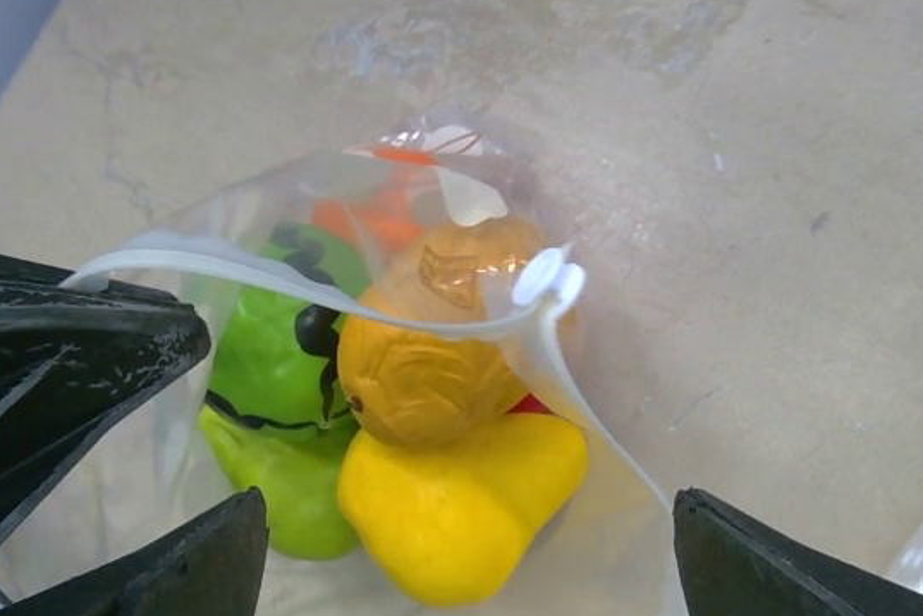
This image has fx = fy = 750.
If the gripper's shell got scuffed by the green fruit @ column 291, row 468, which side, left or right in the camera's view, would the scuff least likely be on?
right
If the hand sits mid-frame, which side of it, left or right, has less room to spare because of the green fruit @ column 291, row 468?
left
